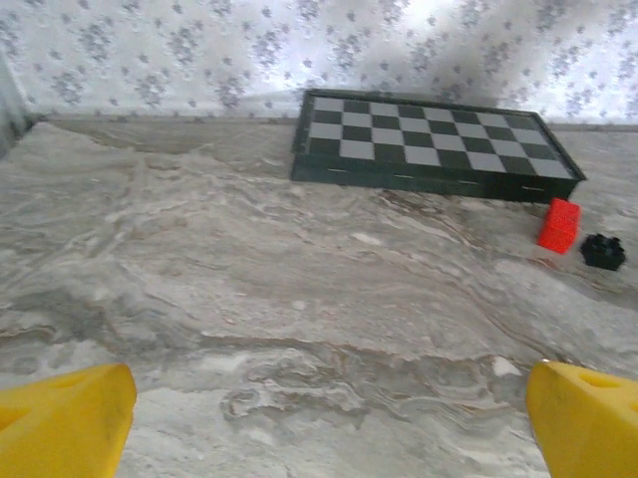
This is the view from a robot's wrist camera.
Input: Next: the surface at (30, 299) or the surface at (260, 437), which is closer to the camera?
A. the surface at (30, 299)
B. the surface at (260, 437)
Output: B
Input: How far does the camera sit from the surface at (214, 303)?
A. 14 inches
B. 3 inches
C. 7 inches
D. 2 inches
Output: A
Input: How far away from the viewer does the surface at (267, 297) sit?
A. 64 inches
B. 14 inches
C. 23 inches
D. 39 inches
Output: B
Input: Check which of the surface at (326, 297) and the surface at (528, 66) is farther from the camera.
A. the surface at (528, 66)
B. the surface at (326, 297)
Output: A
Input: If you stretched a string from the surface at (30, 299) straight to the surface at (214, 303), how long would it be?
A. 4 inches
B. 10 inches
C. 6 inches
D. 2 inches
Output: C
